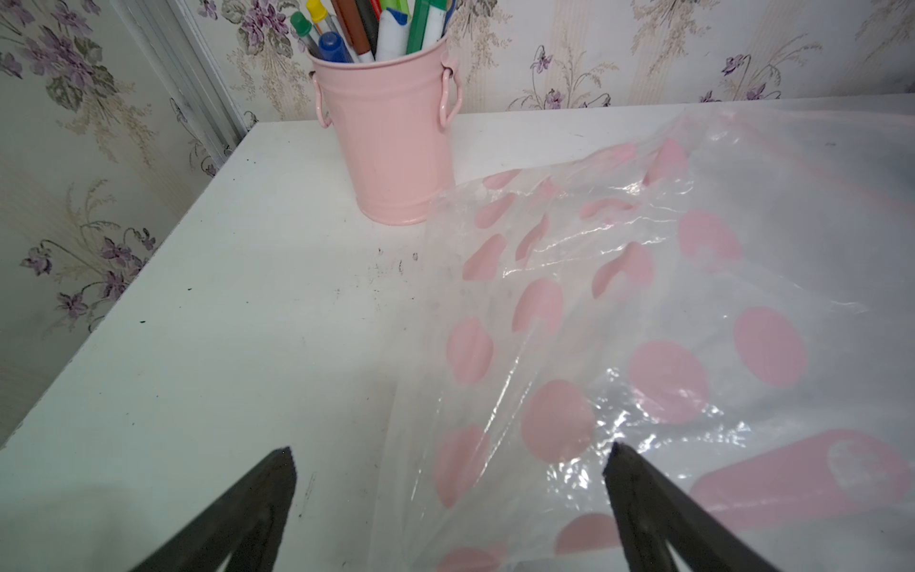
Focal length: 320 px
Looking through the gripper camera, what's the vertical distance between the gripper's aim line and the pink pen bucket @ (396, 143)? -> Moving 6.8 cm up aligns it.
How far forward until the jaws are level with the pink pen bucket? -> That'd be 17.0 cm.
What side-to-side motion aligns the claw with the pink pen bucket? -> 3.7 cm left or so.
